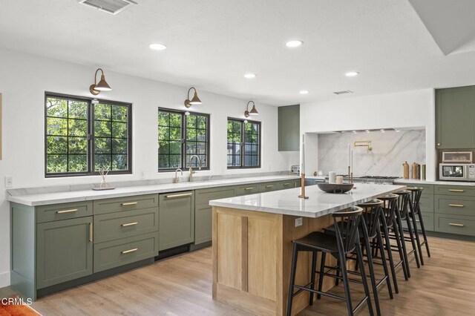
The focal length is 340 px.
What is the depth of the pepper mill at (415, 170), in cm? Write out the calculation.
Edges: (414, 162), (414, 179)
Actual size ~ 29.6 cm
Size in pixels = 179 - 162 = 17 px
Distance from the camera = focal length * actual size / size in pixels = 340 * 29.6 / 17 = 592.0 cm
